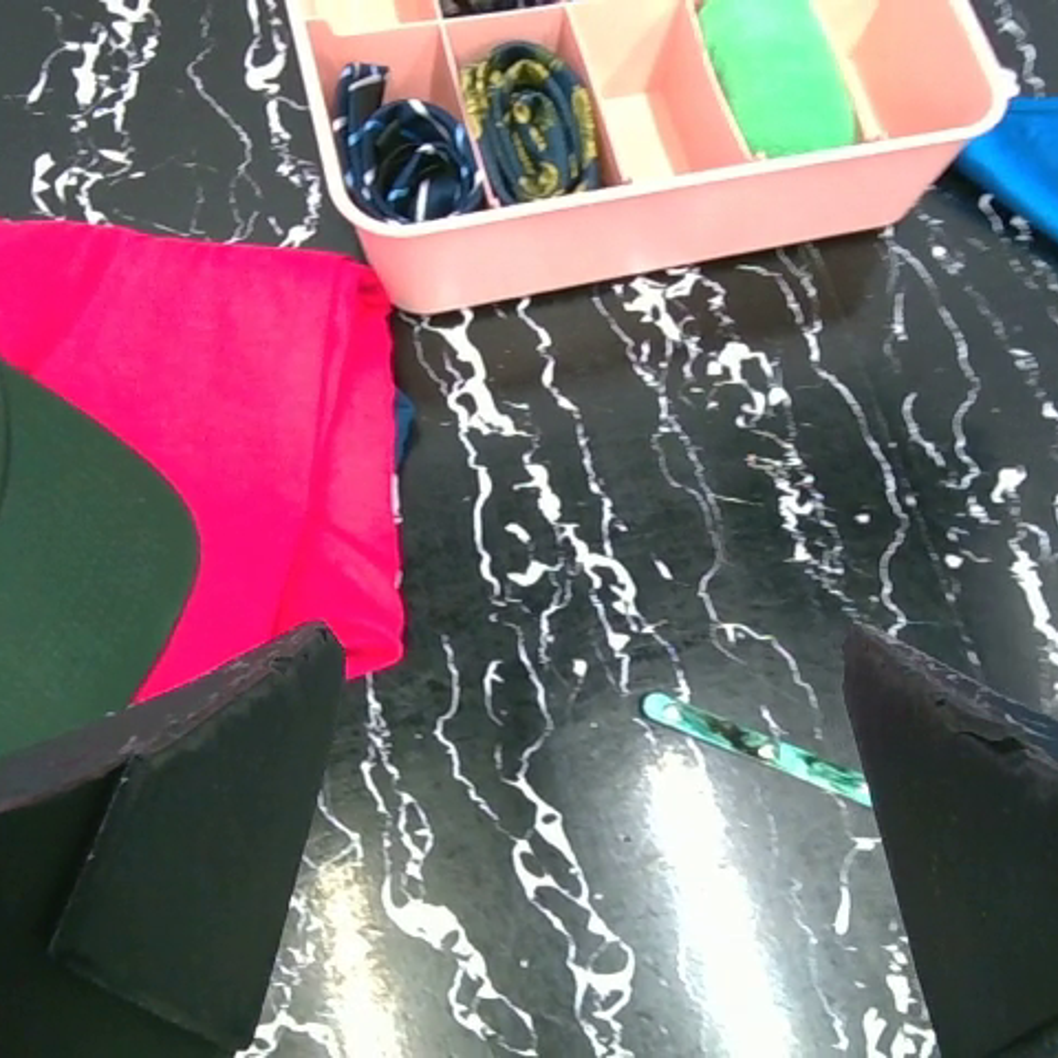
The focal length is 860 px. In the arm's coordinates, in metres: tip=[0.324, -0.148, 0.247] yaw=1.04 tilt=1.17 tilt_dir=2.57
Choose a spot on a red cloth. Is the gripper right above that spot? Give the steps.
Red cloth: at (236, 362)
Where the gripper would land: (543, 741)
Offset right in the image ≈ -0.138 m
Offset up in the image ≈ 0.152 m
Image right, in the arm's axes = (cos(yaw), sin(yaw)) = (cos(1.04), sin(1.04)) = (0.506, 0.862)
Image up, in the arm's axes = (-sin(yaw), cos(yaw)) = (-0.862, 0.506)
Move = offset right × image right + offset up × image up = -0.138 × (0.506, 0.862) + 0.152 × (-0.862, 0.506) = (-0.201, -0.042) m
Target = tip + move = (0.324, -0.148) + (-0.201, -0.042) = (0.123, -0.190) m
Length of the move = √((-0.201)² + (-0.042)²) = 0.205 m
Lined up (within 0.02 m)? 0.205 ≥ 0.02, so no
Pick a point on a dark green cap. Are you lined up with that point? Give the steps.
Dark green cap: at (49, 549)
Where the gripper would land: (543, 741)
Offset right in the image ≈ -0.191 m
Offset up in the image ≈ 0.063 m
Image right, in the arm's axes = (cos(yaw), sin(yaw)) = (cos(1.04), sin(1.04)) = (0.506, 0.862)
Image up, in the arm's axes = (-sin(yaw), cos(yaw)) = (-0.862, 0.506)
Move = offset right × image right + offset up × image up = -0.191 × (0.506, 0.862) + 0.063 × (-0.862, 0.506) = (-0.151, -0.133) m
Target = tip + move = (0.324, -0.148) + (-0.151, -0.133) = (0.173, -0.281) m
Length of the move = √((-0.151)² + (-0.133)²) = 0.201 m
Lined up (within 0.02 m)? 0.201 ≥ 0.02, so no
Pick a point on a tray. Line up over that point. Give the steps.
Tray: at (686, 197)
Where the gripper would land: (543, 741)
Offset right in the image ≈ 0.051 m
Offset up in the image ≈ 0.225 m
Image right, in the arm's axes = (cos(yaw), sin(yaw)) = (cos(1.04), sin(1.04)) = (0.506, 0.862)
Image up, in the arm's axes = (-sin(yaw), cos(yaw)) = (-0.862, 0.506)
Move = offset right × image right + offset up × image up = 0.051 × (0.506, 0.862) + 0.225 × (-0.862, 0.506) = (-0.168, 0.158) m
Target = tip + move = (0.324, -0.148) + (-0.168, 0.158) = (0.156, 0.010) m
Length of the move = √((-0.168)² + 0.158²) = 0.231 m
Lined up to begin with (within 0.02 m)? 0.231 ≥ 0.02, so no
